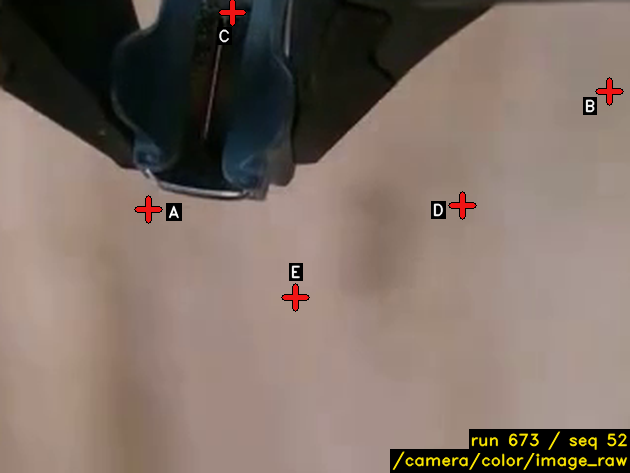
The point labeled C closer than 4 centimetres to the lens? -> nope
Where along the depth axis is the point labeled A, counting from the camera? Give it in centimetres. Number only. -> 18
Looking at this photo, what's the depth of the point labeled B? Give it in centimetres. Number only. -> 17
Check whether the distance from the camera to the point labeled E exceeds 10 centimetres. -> yep
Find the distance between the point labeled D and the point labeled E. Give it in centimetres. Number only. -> 5
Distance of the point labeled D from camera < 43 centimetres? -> yep
